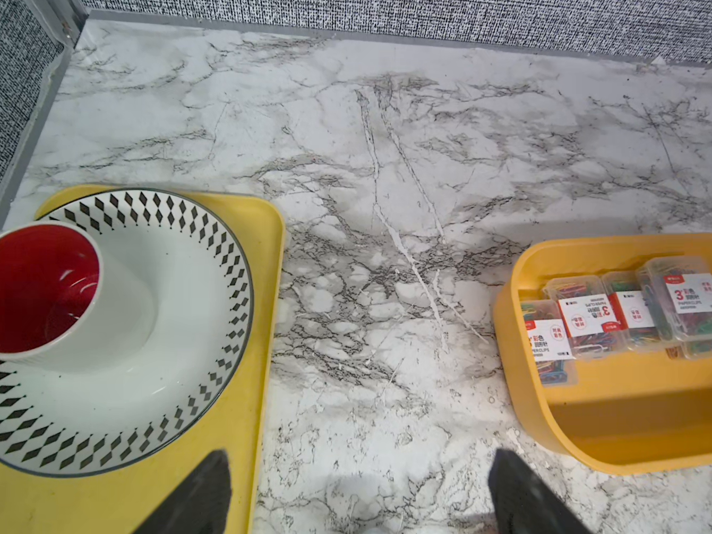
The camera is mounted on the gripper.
The red-lined cup at (28,287) and the point at (556,524): distance? Answer: 315 mm
Tell me the distance from the viewpoint to the red-lined cup at (28,287). Answer: 242 mm
Estimate depth: the diamond-rimmed plate at (164,381). Answer: 274 mm
When you look at this photo, can you tell me which of the two, the point at (226,62) or the point at (263,453), is positioned farther away from the camera that took it? Answer: the point at (226,62)
Estimate the true distance between the diamond-rimmed plate at (164,381) and the point at (353,280). Answer: 171 mm
Check: the point at (181,451) nearer than 500 mm to camera? Reply YES or NO. Answer: YES
